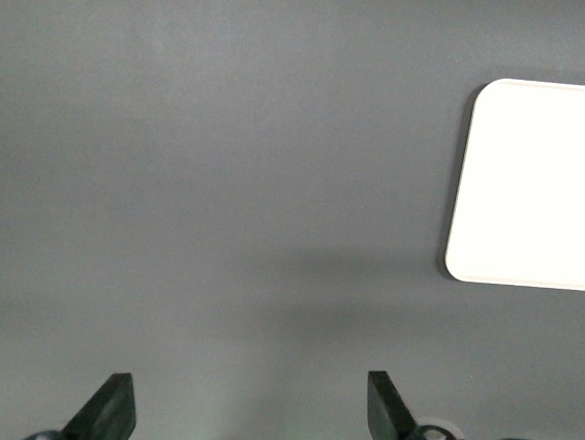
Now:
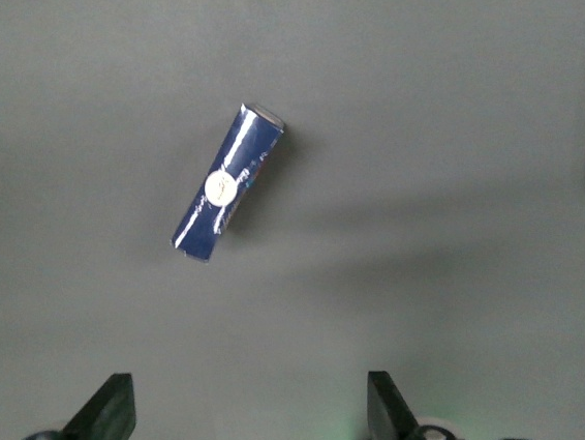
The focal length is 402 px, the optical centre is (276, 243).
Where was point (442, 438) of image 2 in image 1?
on the gripper
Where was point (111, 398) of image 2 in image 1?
on the gripper
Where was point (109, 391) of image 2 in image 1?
on the gripper
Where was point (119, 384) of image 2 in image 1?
on the gripper
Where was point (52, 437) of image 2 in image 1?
on the gripper
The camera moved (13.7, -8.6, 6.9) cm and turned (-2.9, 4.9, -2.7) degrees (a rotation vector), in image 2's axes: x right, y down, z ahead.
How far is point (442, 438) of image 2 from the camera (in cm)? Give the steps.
In image 1: it moves with the camera, so can't triangulate
Depth ≈ 10.1 cm
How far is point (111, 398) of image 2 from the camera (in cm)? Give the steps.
In image 1: it moves with the camera, so can't triangulate
Depth ≈ 13.1 cm
